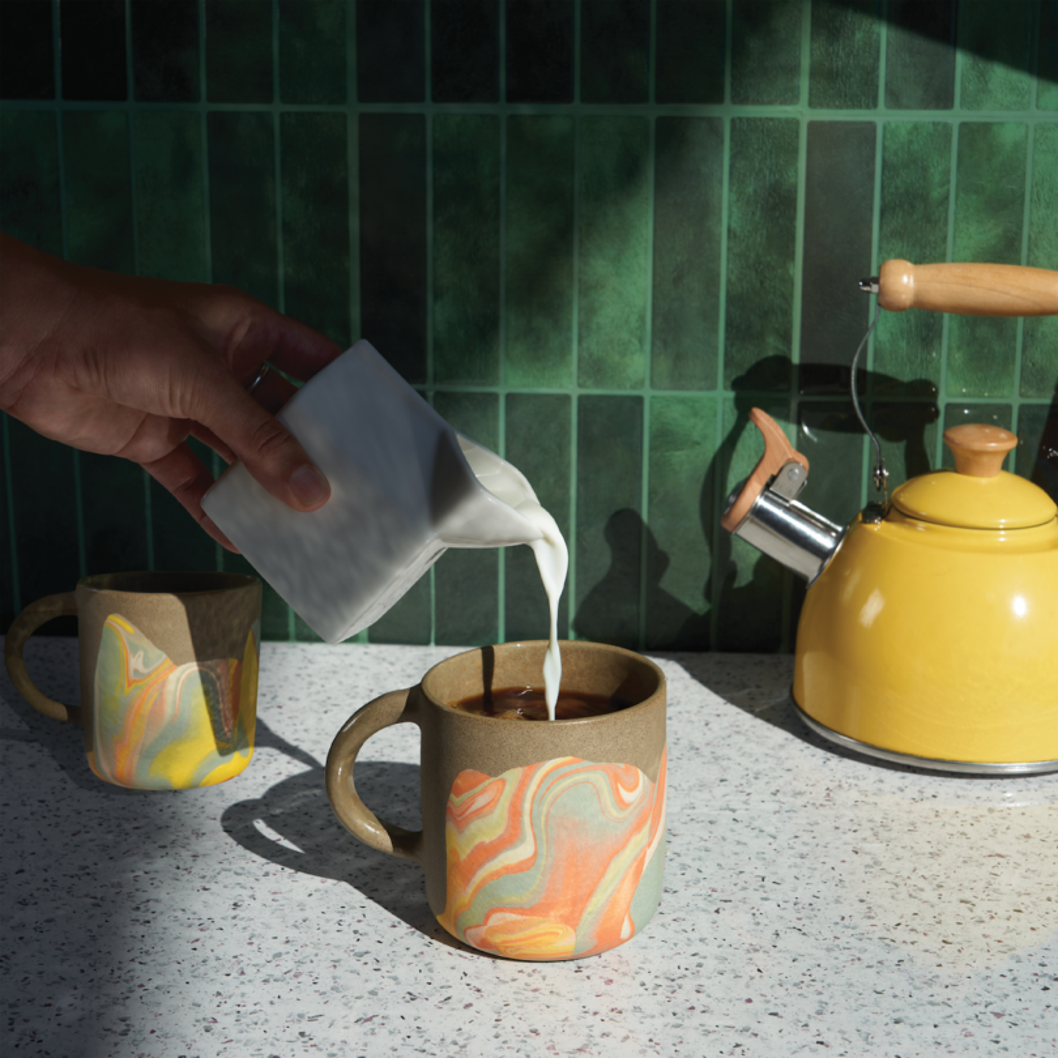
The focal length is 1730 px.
- If you measured the longest edge of the kettle lid seen at <976, 486> and of the vertical rectangular tile seen at <992, 244>, which would be greater?
[A] the kettle lid
[B] the vertical rectangular tile
- B
- depth from camera for the marbled ceramic mug seen at <528, 801>
[A] 978 mm
[B] 652 mm
[C] 1467 mm
[D] 435 mm
- B
- Which is closer: the kettle lid seen at <976, 486>, the white ceramic pitcher seen at <370, 498>?
[A] the kettle lid
[B] the white ceramic pitcher
- B
- Determine whether the white ceramic pitcher seen at <370, 498> is narrower than 60 mm.
[A] Yes
[B] No
- B
- How wide is the vertical rectangular tile seen at <992, 244>, so I know how far to open the claw?
[A] 38 mm
[B] 81 mm
[C] 368 mm
[D] 173 mm
- A
